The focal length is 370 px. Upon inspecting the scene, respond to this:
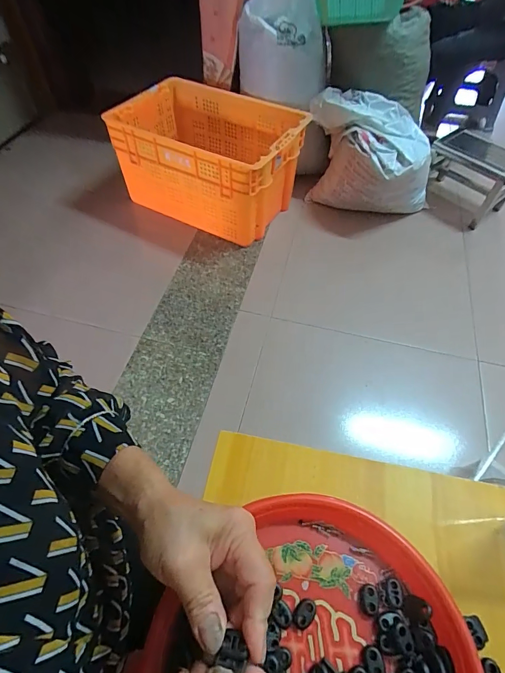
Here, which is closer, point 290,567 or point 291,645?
point 291,645

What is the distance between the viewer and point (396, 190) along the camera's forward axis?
1317 millimetres

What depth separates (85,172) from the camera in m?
1.610

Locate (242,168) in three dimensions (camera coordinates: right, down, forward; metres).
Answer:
(-0.030, -0.489, 1.065)

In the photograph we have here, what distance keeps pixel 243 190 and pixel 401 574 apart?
41.80 inches

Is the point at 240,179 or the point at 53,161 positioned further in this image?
the point at 53,161

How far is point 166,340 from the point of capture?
1.084 metres

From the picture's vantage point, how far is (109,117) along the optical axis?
122.2cm

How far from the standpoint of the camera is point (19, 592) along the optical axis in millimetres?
207

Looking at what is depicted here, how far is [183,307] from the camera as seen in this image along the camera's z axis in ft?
3.804

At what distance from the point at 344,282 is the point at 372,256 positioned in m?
0.140

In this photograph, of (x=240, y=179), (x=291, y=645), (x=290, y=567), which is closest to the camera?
(x=291, y=645)

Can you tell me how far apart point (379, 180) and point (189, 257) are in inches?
28.25

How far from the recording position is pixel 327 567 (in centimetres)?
31.8

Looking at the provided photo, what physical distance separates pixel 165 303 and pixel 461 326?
1020 mm

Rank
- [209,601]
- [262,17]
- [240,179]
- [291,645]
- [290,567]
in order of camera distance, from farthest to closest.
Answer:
1. [262,17]
2. [240,179]
3. [290,567]
4. [291,645]
5. [209,601]

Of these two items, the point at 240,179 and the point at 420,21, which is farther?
the point at 420,21

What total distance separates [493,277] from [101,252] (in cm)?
152.6

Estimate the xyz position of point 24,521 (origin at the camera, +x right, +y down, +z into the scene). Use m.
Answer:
(-0.135, 0.110, 0.218)

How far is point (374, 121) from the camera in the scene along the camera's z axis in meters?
1.295

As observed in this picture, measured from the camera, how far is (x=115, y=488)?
11.42 inches

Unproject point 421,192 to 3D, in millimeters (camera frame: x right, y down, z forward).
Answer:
(621, -531, 1349)

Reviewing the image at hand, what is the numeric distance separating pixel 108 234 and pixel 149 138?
447mm
